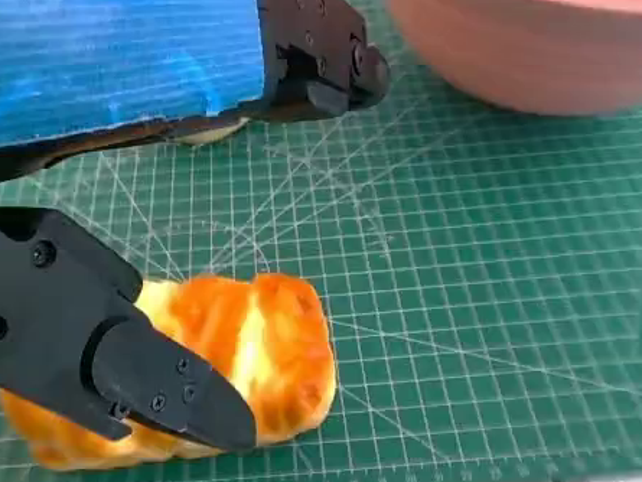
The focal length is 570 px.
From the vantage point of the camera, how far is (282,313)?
18.9cm

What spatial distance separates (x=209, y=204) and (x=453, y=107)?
13.9 centimetres

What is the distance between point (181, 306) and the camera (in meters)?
0.18

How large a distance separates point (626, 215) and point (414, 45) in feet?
0.40

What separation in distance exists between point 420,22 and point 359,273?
11.2 centimetres

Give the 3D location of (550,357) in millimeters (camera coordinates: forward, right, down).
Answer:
(225, 86, 44)

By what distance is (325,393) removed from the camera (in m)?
0.18

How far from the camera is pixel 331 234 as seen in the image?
255mm

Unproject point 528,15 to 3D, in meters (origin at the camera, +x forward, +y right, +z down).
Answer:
(0.205, 0.074, -0.081)

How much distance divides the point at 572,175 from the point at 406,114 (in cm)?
8.5

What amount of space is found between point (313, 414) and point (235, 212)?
11.1 cm

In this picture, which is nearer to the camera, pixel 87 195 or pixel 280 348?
pixel 280 348

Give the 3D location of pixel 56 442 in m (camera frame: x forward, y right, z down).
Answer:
(0.169, -0.081, 0.062)

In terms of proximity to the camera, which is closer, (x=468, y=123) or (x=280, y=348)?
(x=280, y=348)

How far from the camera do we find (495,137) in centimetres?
29.0

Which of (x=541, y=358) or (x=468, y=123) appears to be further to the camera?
(x=468, y=123)

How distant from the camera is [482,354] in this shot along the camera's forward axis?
22.5cm

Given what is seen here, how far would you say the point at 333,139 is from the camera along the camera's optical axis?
0.29 metres

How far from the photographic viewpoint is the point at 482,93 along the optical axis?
268 millimetres

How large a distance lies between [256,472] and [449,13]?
0.19 m

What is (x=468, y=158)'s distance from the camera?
0.28m
